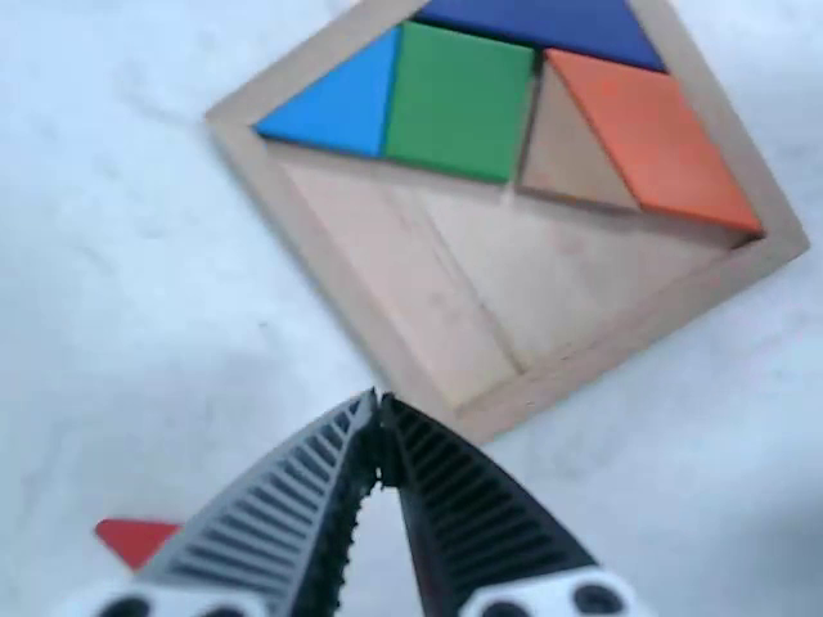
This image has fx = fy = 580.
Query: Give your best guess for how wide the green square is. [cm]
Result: It's about 3.6 cm across.
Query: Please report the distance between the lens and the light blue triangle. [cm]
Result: 15.6 cm.
